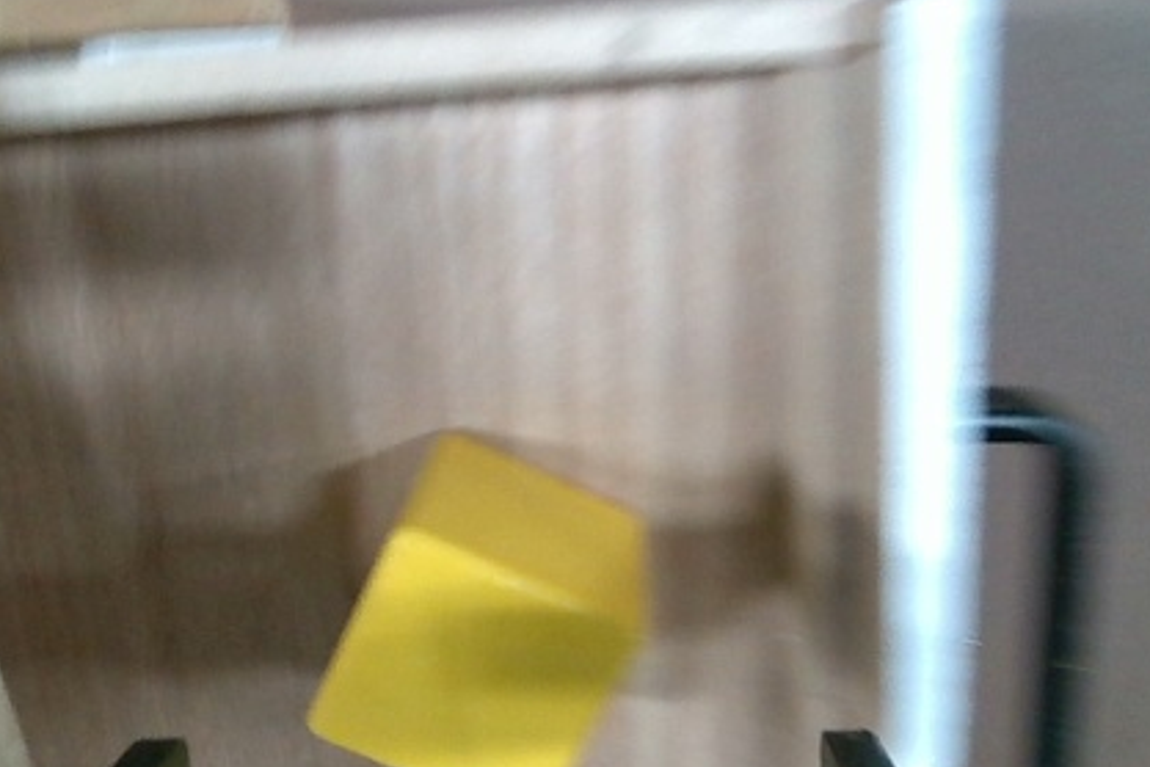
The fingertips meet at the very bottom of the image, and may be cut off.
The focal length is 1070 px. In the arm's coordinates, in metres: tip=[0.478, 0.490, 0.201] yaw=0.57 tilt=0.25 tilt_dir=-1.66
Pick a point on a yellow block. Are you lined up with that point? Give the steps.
Yellow block: pixel (483, 627)
Spot straight below the gripper: (535, 664)
Error right in the picture ≈ -0.010 m
Error up in the picture ≈ 0.007 m
Picture right, in the arm's axes = (cos(yaw), sin(yaw)) = (cos(0.57), sin(0.57)) = (0.842, 0.540)
Picture up, in the arm's axes = (-sin(yaw), cos(yaw)) = (-0.540, 0.842)
Move = error right * picture right + error up * picture up = -0.010 * (0.842, 0.540) + 0.007 * (-0.540, 0.842) = (-0.012, 0.000) m
New position = tip + move = (0.478, 0.490) + (-0.012, 0.000) = (0.466, 0.490) m
Distance to move = sqrt((-0.012)^2 + 0.000^2) = 0.012 m
Lined up (within 0.02 m)? 0.012 < 0.02, so yes
